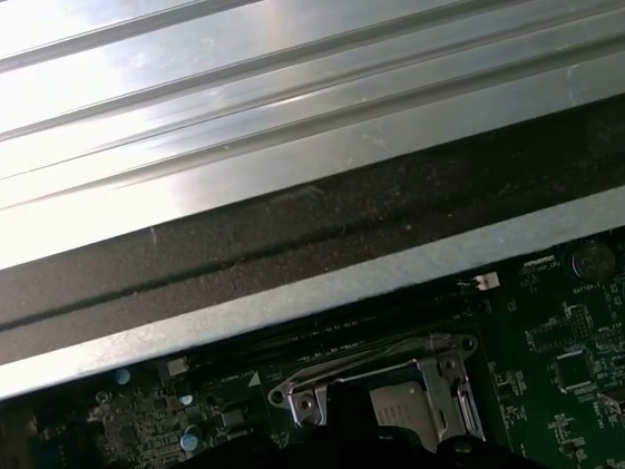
Along the camera's viewing axis, the point at (x=265, y=67) is 9 inches out.
Of the point at (x=365, y=15) and the case wall at (x=301, y=236), the one sitting further away is the point at (x=365, y=15).
The distance from the camera to the point at (x=248, y=153) comes out to 9 inches.
The camera sees the point at (x=199, y=87) at a depth of 9 inches.
The distance from the camera to the point at (x=261, y=55) is 9 inches.
In camera coordinates, the point at (x=316, y=60) has a depth of 9 inches.
